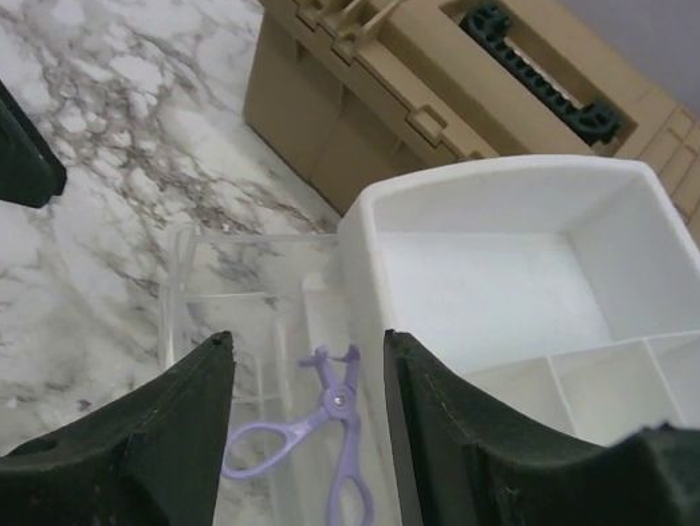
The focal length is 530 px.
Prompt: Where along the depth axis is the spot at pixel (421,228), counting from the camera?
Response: about 28.7 cm

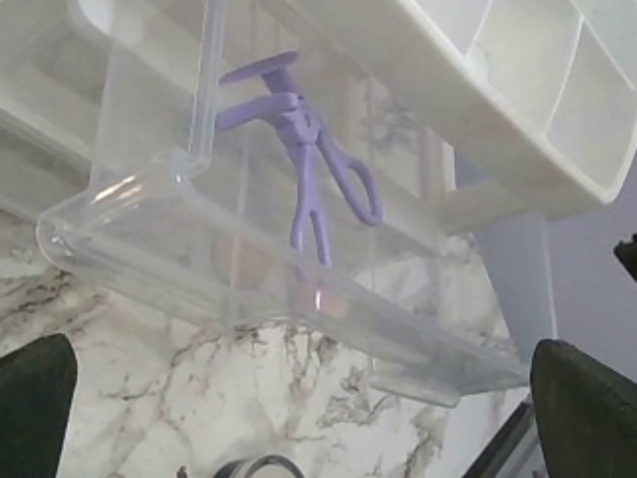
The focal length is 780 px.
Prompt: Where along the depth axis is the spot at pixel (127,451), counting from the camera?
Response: about 38.8 cm

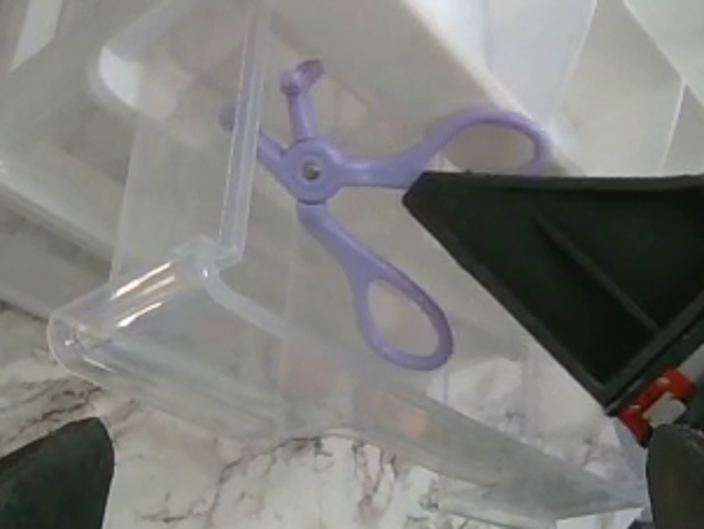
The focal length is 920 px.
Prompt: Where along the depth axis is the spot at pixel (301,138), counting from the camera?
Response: about 26.2 cm

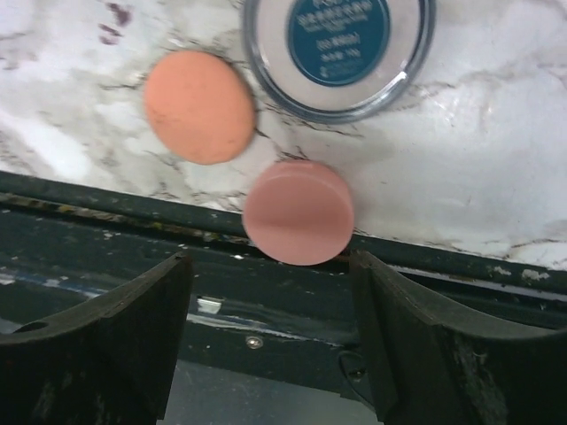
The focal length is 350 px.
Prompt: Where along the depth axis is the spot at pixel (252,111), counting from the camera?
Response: about 15.7 cm

